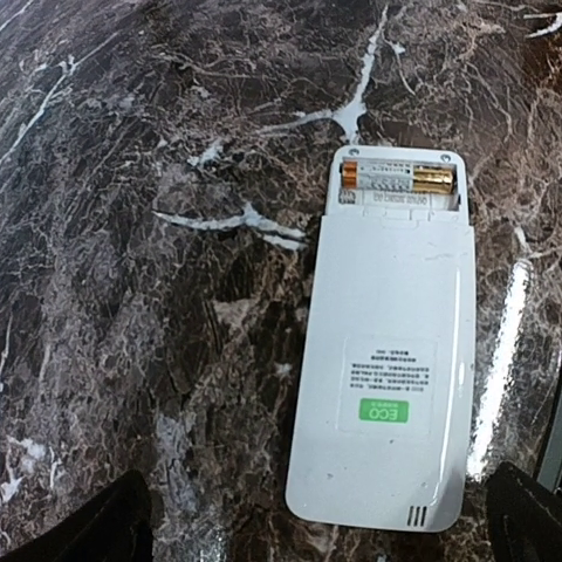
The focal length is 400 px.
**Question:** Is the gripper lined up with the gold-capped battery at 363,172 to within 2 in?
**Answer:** no

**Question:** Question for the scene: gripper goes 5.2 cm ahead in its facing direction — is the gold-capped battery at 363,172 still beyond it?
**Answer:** yes

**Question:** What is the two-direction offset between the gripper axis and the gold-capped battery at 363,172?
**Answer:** 0.7 in right; 2.6 in up

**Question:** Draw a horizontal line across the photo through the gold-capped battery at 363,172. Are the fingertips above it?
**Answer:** no

